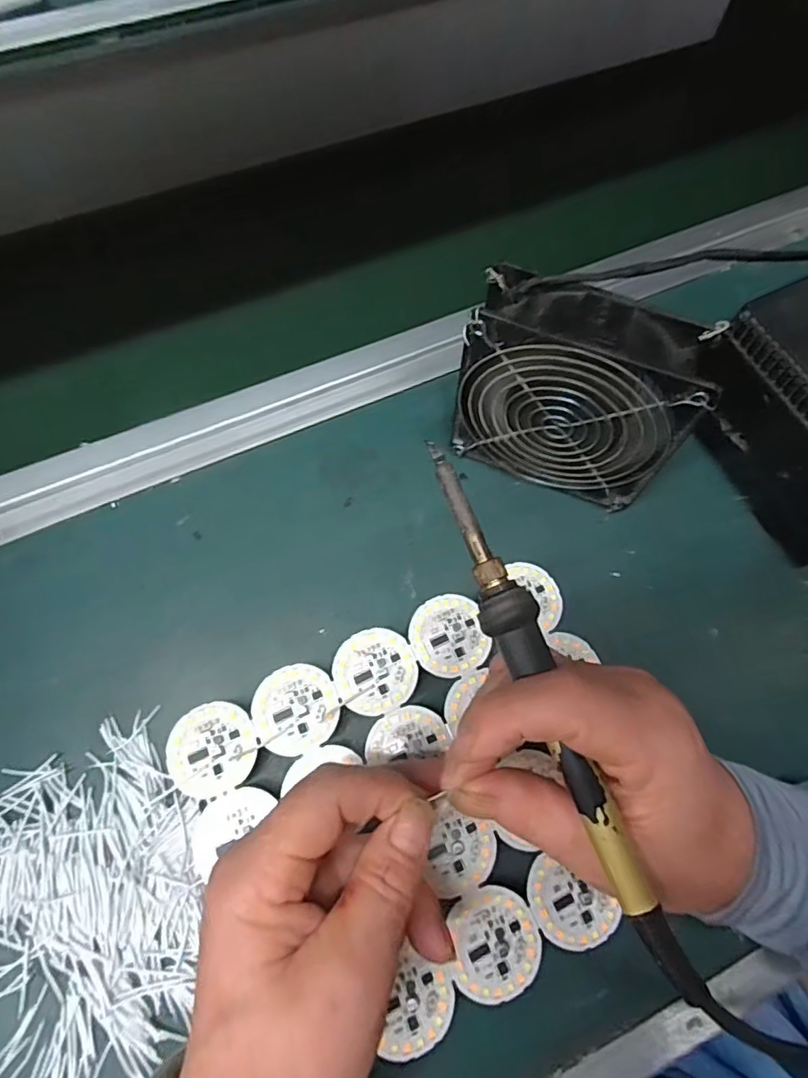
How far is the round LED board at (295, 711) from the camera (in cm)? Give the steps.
Edges: (296, 664), (296, 758)
Physical span ≈ 4.9 cm
Span in pixels = 758 − 664 = 94 px
Focal length ≈ 540 px
Depth = focal length × physical span ÷ span in pixels = 540 × 4.9 ÷ 94 = 28.1 cm
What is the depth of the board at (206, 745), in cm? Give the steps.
Edges: (210, 702), (210, 800)
Physical span ≈ 5.0 cm
Span in pixels = 800 − 702 = 98 px
Depth = focal length × physical span ÷ span in pixels = 540 × 5.0 ÷ 98 = 27.6 cm
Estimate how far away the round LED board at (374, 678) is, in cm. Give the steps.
Edges: (374, 627), (374, 718)
Physical span ≈ 4.8 cm
Span in pixels = 718 − 627 = 91 px
Depth = focal length × physical span ÷ span in pixels = 540 × 4.8 ÷ 91 = 28.5 cm
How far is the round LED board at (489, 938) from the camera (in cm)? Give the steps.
Edges: (492, 885), (492, 1006)
Physical span ≈ 5.6 cm
Span in pixels = 1006 − 885 = 121 px
Depth = focal length × physical span ÷ span in pixels = 540 × 5.6 ÷ 121 = 25.0 cm
